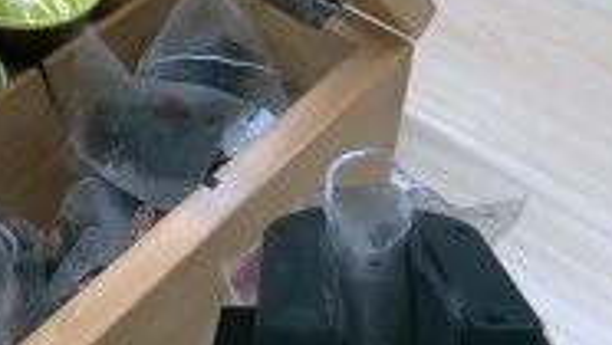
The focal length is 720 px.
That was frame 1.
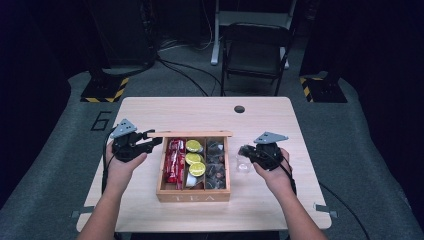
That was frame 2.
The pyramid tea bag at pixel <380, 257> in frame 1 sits 9.3 cm from the camera.
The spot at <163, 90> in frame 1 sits 21.0 cm from the camera.
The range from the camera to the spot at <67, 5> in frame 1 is 23.8 cm.
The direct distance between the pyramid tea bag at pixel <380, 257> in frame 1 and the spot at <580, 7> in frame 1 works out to 30.6 cm.
